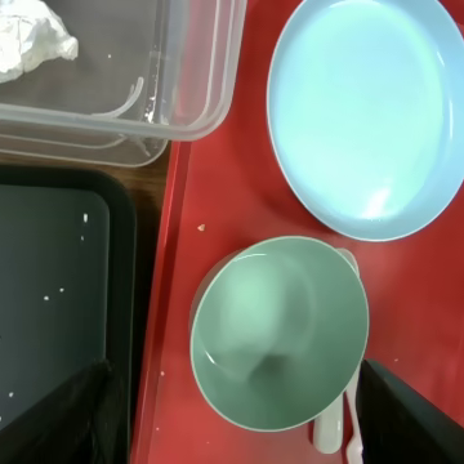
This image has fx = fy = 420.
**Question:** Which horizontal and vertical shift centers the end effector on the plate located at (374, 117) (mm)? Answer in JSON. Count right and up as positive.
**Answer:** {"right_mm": 101, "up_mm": 12}

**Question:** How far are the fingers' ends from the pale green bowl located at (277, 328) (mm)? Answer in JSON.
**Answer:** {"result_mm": 207}

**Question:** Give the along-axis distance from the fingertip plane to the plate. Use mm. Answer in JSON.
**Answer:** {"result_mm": 247}

